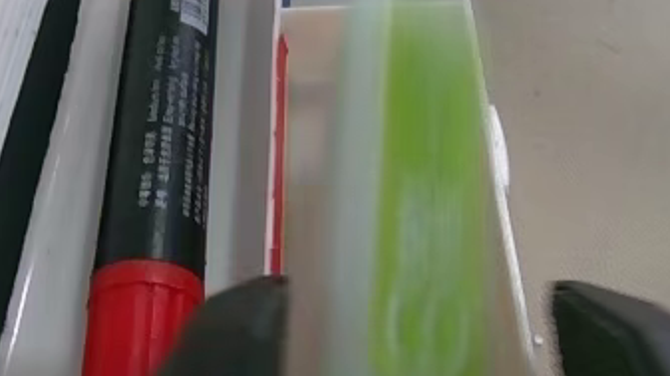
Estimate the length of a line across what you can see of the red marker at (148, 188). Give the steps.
Real size ≈ 1.7 cm
Endpoints: (106, 183), (206, 196)
Size in pixels = sqrt((206 - 106)^2 + (196 - 183)^2) = 101 px
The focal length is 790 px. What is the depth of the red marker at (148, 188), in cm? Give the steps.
Depth = focal length * real size / size in pixels = 790 * 1.7 / 101 = 13.3 cm
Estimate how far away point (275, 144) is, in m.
0.143
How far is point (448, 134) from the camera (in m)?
0.132
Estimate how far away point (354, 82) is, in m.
0.143
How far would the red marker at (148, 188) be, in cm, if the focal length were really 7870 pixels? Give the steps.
Depth = focal length * real size / size in pixels = 7870 * 1.7 / 101 = 132.5 cm
